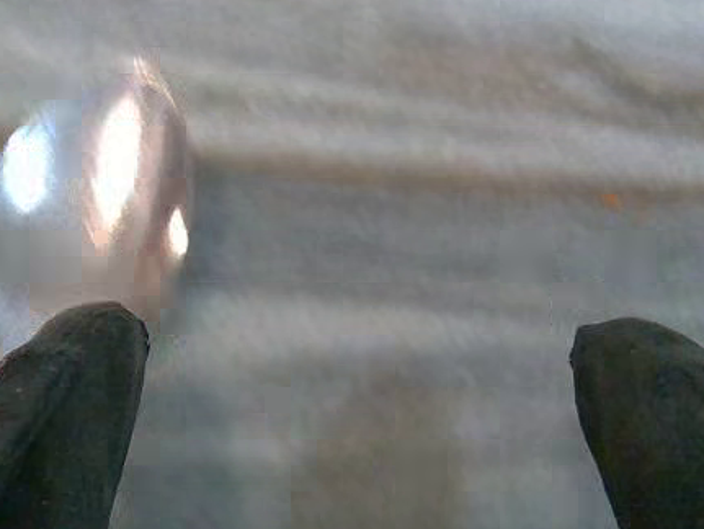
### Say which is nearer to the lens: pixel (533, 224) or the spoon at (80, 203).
The spoon at (80, 203)

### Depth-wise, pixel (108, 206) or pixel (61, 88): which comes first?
Pixel (108, 206)

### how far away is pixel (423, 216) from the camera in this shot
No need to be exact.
16 cm

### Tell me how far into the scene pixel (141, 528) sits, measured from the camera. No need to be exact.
10 cm

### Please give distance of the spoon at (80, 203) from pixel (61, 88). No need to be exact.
5 cm

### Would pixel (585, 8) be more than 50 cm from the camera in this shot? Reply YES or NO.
NO

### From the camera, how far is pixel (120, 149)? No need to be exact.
13 cm

